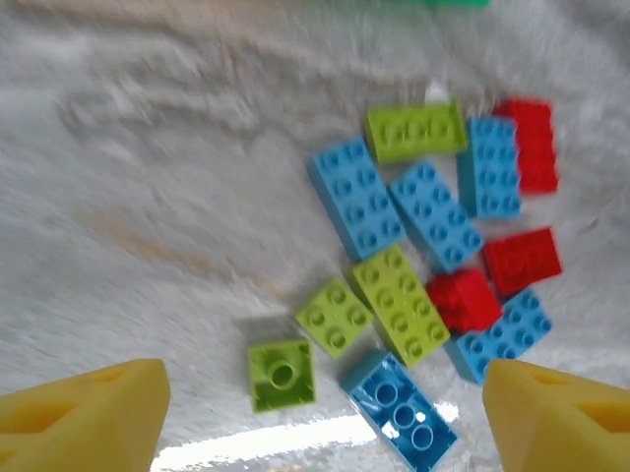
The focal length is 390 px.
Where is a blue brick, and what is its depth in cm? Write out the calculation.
Position in the image: (388, 397)
Endpoints: (377, 429), (423, 393)
Size in pixels = sqrt((423 - 377)^2 + (429 - 393)^2) = 58 px
Physical size ≈ 3.1 cm
Distance from the camera = focal length * physical size / size in pixels = 390 * 3.1 / 58 = 20.8 cm
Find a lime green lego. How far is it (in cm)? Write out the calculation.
Position in the image: (281, 366)
Endpoints: (277, 342), (285, 408)
Size in pixels = sqrt((285 - 277)^2 + (408 - 342)^2) = 66 px
Physical size ≈ 3.3 cm
Distance from the camera = focal length * physical size / size in pixels = 390 * 3.3 / 66 = 19.5 cm
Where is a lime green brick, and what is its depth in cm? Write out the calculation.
Position in the image: (411, 328)
Endpoints: (372, 257), (427, 355)
Size in pixels = sqrt((427 - 372)^2 + (355 - 257)^2) = 112 px
Physical size ≈ 6.4 cm
Distance from the camera = focal length * physical size / size in pixels = 390 * 6.4 / 112 = 22.3 cm
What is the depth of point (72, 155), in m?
0.199
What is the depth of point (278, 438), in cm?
21.0
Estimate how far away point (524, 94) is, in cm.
27.8
